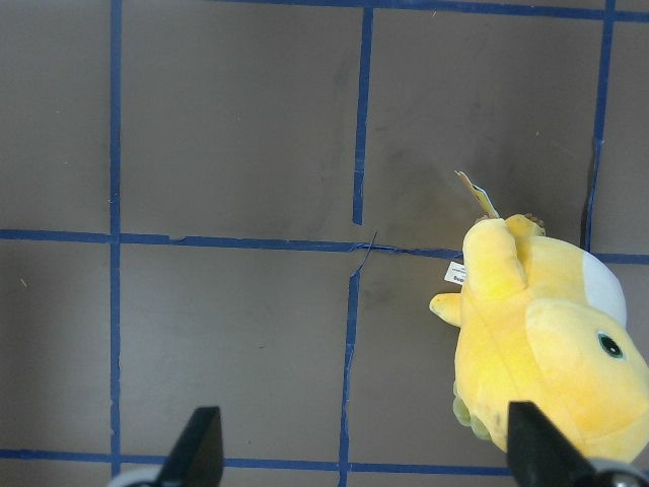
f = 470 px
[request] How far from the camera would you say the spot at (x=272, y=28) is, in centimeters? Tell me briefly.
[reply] Roughly 44.8cm from the viewpoint.
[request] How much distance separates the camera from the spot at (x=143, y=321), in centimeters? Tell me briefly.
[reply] About 48.1cm.
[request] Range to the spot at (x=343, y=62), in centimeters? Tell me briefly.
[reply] Approximately 45.2cm.
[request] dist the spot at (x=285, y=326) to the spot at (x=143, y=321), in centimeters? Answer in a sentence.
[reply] That's roughly 14.5cm.
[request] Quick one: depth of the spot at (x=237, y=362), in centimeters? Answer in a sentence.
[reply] I'd estimate 48.6cm.
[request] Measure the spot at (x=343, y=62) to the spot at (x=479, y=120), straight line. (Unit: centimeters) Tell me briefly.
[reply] Best guess: 14.3cm.
